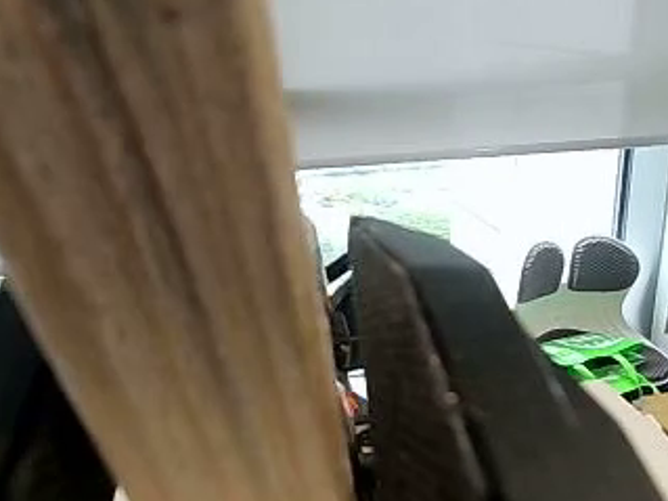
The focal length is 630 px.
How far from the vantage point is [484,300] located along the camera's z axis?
2.80 inches

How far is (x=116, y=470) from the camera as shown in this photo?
7.0cm

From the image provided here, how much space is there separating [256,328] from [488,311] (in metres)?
0.024

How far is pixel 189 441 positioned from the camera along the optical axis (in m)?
0.069

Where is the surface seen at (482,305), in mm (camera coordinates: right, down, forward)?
(15, 6, 71)

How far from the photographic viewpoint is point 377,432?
0.271 feet

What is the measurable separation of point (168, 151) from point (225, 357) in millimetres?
23

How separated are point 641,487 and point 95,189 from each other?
0.051m

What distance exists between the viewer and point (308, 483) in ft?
0.250

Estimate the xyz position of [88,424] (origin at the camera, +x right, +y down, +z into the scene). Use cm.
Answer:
(-2.6, 1.8, 6.6)

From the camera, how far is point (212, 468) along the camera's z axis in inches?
2.82

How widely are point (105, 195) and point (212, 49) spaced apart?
0.053ft

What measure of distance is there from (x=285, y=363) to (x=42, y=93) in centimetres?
3.6

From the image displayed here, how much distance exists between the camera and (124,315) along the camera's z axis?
60 mm

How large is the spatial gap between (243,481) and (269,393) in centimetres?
1.2

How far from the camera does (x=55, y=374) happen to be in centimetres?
6.4

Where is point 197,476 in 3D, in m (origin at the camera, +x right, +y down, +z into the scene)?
(-0.015, 0.025, 0.072)

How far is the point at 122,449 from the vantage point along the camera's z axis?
0.222 feet
